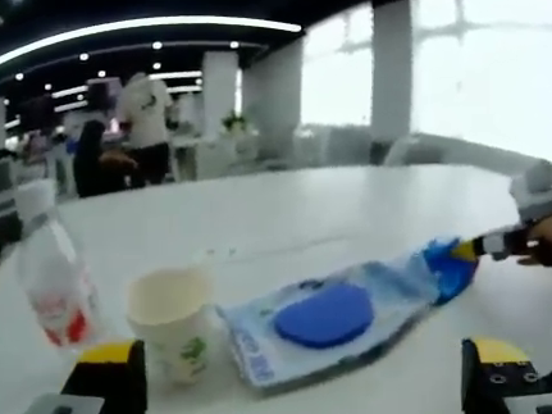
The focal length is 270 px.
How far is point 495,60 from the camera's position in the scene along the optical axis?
1478mm

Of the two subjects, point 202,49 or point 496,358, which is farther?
point 202,49

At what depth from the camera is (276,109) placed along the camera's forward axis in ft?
16.435

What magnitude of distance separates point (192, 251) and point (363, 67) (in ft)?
11.086

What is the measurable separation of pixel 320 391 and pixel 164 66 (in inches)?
239.41

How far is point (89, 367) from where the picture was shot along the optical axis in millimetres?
67

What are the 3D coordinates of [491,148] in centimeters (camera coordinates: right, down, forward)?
(177.5, -54.1, 171.7)

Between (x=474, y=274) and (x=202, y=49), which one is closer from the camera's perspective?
(x=474, y=274)

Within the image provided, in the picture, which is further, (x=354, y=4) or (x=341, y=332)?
(x=354, y=4)

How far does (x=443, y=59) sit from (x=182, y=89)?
4.846 meters

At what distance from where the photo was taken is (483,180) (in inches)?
42.97

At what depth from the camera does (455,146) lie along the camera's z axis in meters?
2.068

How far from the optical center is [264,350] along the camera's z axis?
21.2 centimetres

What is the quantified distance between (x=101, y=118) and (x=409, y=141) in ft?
9.765

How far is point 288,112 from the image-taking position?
4633mm

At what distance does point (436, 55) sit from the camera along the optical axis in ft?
6.667

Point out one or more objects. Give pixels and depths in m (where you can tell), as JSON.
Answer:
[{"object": "red label", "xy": [76, 327]}, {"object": "paper cup", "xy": [169, 318], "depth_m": 0.158}, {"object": "white table", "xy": [304, 215], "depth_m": 0.569}]

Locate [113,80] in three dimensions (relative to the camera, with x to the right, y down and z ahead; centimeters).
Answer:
(-181.5, -141.6, 237.5)
